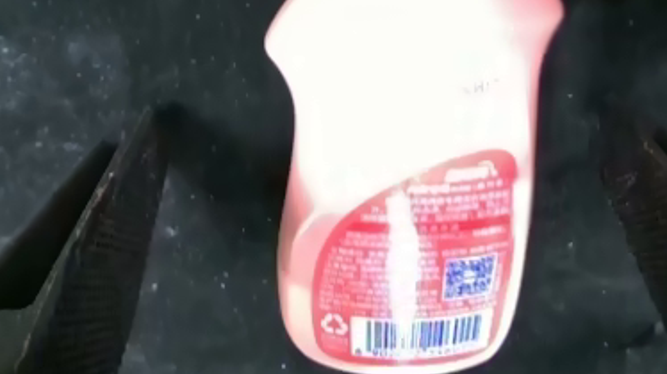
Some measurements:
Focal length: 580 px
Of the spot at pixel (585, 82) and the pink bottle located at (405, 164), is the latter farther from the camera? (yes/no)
no
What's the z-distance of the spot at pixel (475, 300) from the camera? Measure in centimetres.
12.0 centimetres
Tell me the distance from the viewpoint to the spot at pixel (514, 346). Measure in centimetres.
16.9 centimetres
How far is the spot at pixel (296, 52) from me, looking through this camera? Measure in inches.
3.9 inches
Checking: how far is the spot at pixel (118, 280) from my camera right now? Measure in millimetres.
98 millimetres
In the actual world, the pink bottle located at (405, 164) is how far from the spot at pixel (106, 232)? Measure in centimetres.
5.1 centimetres
